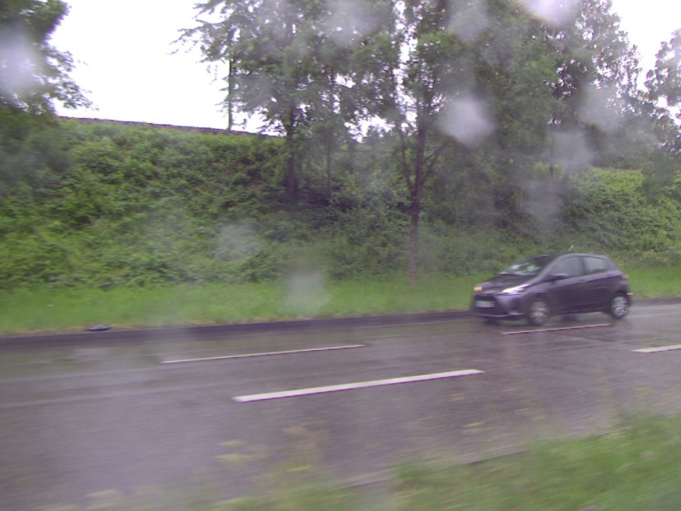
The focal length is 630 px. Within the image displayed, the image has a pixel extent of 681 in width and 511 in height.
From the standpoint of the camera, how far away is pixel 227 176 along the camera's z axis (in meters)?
25.6

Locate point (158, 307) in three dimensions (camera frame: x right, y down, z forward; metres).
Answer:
(-3.71, 1.01, 13.04)

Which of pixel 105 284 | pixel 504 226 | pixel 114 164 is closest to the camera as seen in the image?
pixel 105 284

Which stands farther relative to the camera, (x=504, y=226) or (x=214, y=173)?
(x=504, y=226)

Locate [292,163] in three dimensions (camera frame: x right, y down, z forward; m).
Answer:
(-2.01, -3.76, 26.66)

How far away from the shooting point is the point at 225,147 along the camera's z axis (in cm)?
2754

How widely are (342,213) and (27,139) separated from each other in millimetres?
13134

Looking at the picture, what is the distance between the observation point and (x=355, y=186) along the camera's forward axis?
2658 centimetres

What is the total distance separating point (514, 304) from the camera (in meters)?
13.6

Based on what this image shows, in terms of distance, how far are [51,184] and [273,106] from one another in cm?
806

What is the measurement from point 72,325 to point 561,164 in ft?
95.4

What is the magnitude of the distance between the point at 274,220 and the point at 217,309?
35.0 feet

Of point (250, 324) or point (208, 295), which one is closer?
point (250, 324)

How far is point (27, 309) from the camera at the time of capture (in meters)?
6.39

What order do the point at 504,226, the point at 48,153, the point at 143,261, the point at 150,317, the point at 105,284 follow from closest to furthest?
the point at 150,317, the point at 48,153, the point at 105,284, the point at 143,261, the point at 504,226

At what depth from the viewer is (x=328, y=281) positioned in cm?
1806

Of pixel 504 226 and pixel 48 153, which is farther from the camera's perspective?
pixel 504 226

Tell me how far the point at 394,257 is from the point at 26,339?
1673 centimetres

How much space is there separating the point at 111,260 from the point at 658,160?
2112 centimetres

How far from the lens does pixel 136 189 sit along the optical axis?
22980 millimetres

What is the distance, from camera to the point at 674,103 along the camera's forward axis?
26.3m

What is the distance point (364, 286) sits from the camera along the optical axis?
58.2 ft

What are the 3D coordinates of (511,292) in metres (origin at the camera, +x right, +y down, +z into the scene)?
(3.81, 0.78, 13.76)
